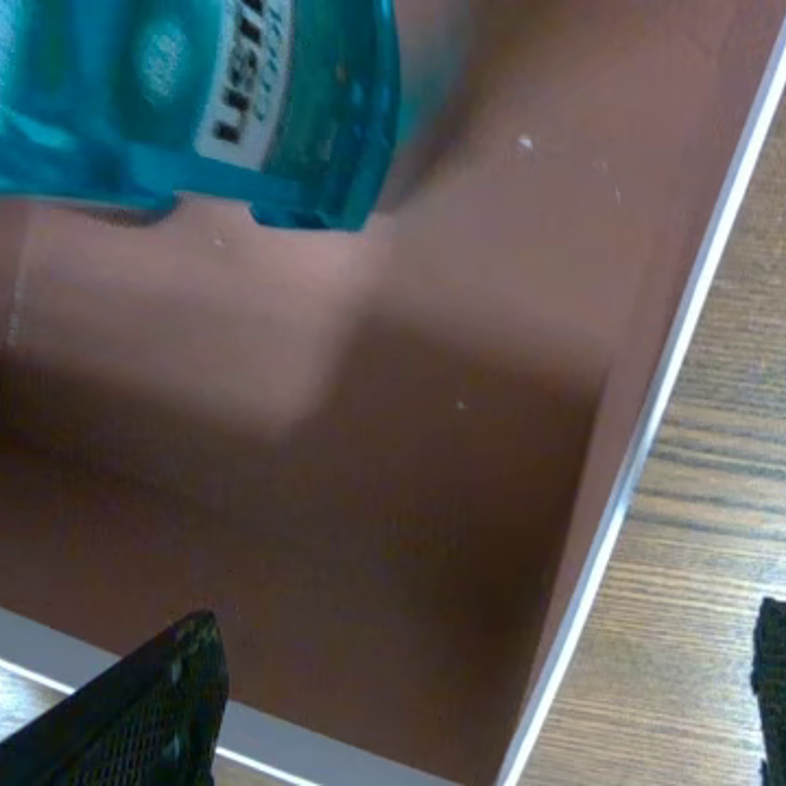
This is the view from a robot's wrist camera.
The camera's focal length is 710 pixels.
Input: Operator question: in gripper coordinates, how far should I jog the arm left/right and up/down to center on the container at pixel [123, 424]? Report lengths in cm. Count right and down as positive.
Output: (-11.3, 3.6)
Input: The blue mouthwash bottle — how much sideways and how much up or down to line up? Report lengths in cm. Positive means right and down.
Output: (-4.7, -6.7)
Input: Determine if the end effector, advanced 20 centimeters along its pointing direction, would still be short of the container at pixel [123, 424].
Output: nope
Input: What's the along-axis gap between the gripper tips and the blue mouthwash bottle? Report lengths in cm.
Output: 2.4
